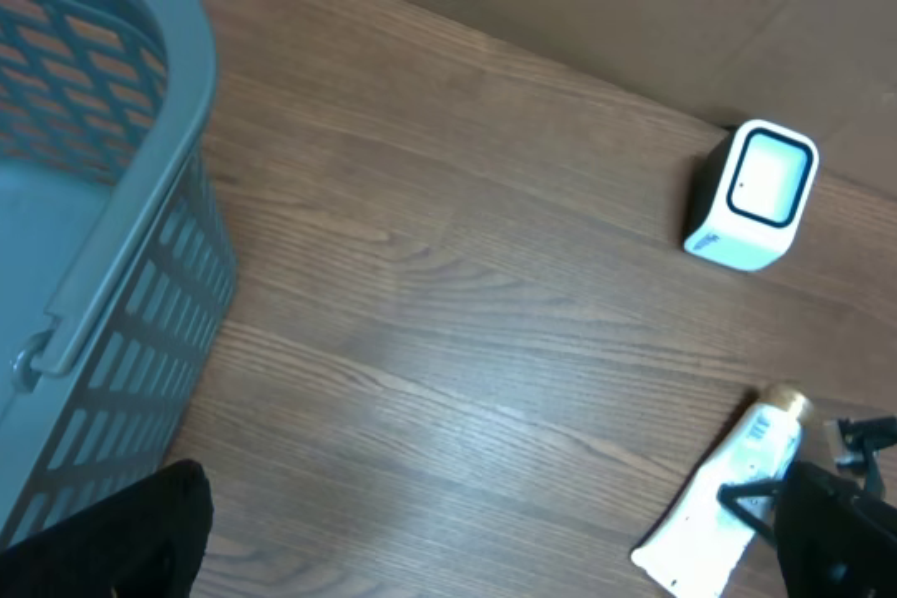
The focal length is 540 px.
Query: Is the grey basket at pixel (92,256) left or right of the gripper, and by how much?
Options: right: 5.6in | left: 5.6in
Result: left: 5.6in
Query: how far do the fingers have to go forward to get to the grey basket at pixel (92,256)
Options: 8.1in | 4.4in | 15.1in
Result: 4.4in
